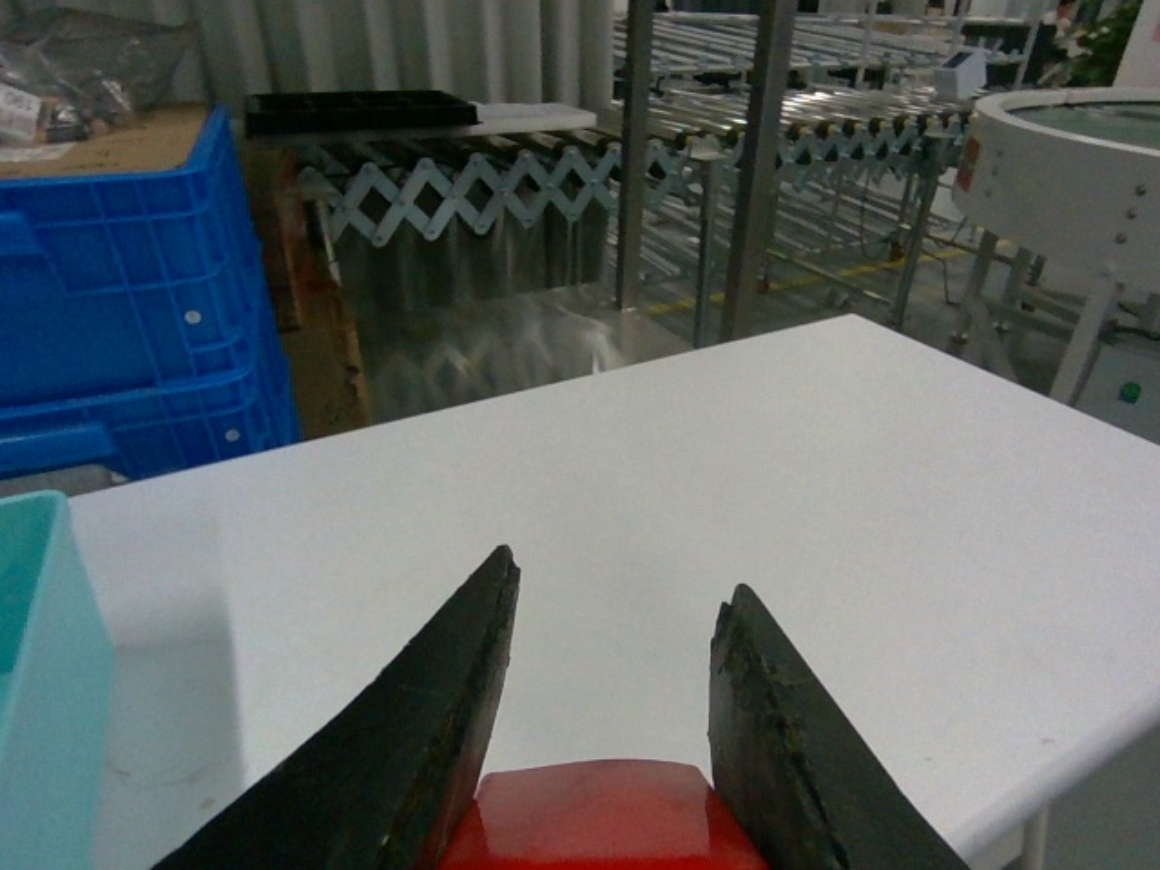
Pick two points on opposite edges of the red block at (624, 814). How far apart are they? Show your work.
True size ≈ 2.6 cm
Opposite edges: (466, 814), (731, 814)
Apparent size = 731 - 466 = 265 px
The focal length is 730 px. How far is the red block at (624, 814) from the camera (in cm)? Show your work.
Distance = focal length * true size / apparent size = 730 * 2.6 / 265 = 7.2 cm
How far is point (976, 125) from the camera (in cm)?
174.7
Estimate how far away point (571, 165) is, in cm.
162.5
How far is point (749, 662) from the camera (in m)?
0.086
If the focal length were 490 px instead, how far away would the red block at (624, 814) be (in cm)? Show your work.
Distance = focal length * true size / apparent size = 490 * 2.6 / 265 = 4.8 cm
